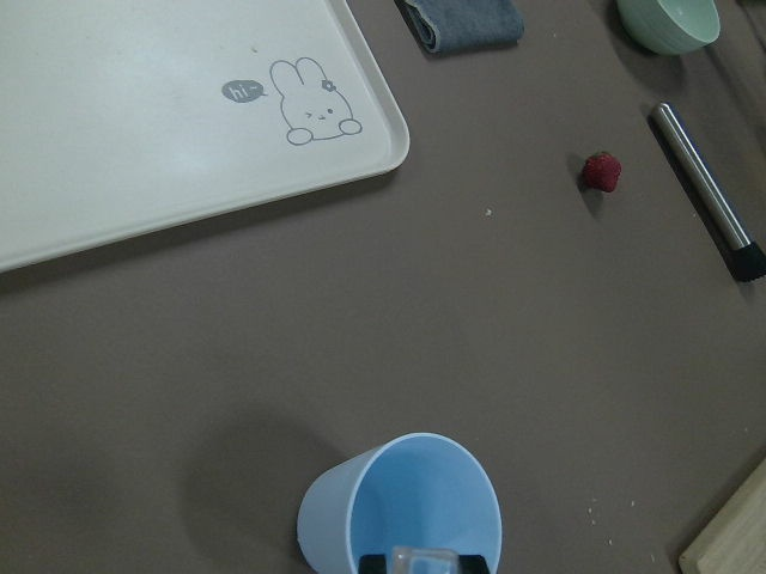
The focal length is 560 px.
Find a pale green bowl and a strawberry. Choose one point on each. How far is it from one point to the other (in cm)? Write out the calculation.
Pale green bowl: at (672, 26), depth ≈ 57.4 cm
Strawberry: at (602, 168), depth ≈ 47.7 cm
Difference across the image ≈ 20.2 cm
Depth difference = 57.4 - 47.7 = 9.7 cm
Total distance = √(difference across the image² + depth difference²) = √(20.2² + 9.7²) = 22.4 cm
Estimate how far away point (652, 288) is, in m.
0.500
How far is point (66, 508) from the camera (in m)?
0.241
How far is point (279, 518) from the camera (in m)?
0.283
